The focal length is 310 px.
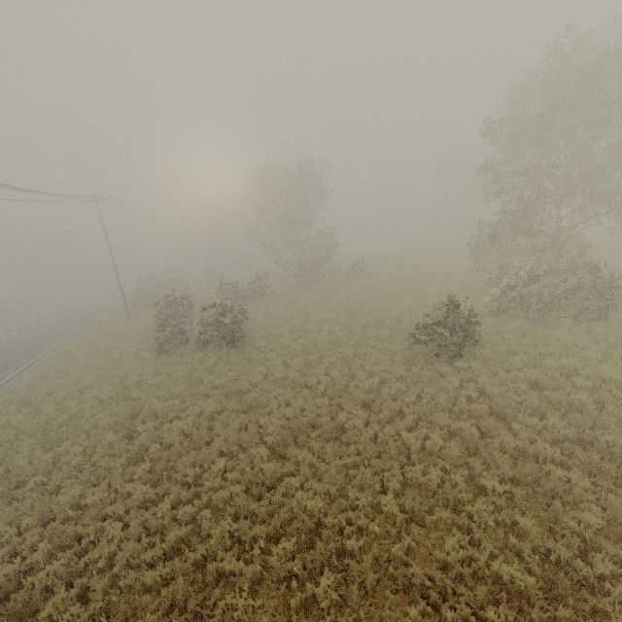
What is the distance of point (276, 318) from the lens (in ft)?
81.8

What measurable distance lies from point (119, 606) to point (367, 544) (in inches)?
217

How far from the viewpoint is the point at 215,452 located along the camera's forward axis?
10328 mm

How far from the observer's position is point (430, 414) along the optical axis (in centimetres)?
1043

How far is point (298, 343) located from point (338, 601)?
12.9 meters

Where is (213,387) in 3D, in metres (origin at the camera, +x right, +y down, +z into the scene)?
(-4.78, 3.73, 15.21)

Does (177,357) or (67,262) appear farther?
(67,262)

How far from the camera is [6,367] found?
22.6m

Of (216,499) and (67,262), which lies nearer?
(216,499)

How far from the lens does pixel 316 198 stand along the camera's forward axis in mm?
34406

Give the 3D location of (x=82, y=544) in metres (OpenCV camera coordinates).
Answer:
(-5.83, 5.95, 7.92)

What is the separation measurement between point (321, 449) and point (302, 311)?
1568 cm

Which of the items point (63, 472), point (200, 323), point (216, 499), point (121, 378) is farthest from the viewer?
point (200, 323)

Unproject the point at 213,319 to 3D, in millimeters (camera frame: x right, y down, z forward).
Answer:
(-6011, 508, 19141)

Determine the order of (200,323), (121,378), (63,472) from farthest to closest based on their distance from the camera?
(200,323)
(121,378)
(63,472)

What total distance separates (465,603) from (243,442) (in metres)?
7.17

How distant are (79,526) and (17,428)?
9306mm

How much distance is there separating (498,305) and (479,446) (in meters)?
11.4

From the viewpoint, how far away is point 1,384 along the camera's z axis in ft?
64.8

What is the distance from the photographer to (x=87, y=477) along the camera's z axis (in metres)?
10.0

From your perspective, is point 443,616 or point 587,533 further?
point 587,533

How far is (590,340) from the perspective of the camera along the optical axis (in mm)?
13453

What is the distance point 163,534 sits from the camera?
8.16 metres
